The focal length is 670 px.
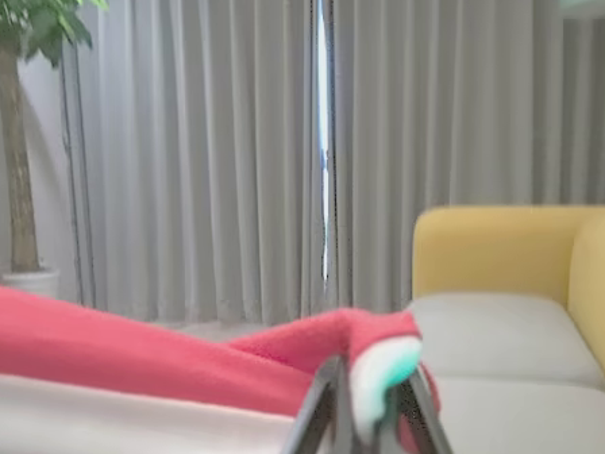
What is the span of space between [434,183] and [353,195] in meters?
0.41

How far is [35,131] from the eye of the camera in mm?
3529

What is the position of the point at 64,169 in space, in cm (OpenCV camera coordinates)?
(-128.1, -29.7, 381.2)

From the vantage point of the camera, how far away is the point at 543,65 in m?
3.15

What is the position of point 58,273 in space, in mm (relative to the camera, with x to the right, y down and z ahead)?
(-1153, 231, 3282)

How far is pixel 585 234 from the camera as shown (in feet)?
6.94

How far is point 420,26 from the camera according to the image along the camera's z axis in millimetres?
3309

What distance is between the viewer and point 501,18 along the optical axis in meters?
3.20

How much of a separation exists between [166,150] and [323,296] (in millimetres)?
1142

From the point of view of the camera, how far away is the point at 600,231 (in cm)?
189.8

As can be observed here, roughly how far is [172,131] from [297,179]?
724 mm

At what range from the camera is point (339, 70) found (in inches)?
135.06

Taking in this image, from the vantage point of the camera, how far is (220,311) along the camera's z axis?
3657mm

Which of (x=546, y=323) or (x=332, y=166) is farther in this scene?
(x=332, y=166)

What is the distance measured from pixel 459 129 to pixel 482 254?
1009 millimetres

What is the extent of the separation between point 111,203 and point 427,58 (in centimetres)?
183.8

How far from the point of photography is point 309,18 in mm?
3467

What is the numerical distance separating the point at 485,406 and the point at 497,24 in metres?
2.54

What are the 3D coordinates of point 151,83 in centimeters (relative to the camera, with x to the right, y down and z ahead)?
(-77.5, -73.6, 370.4)
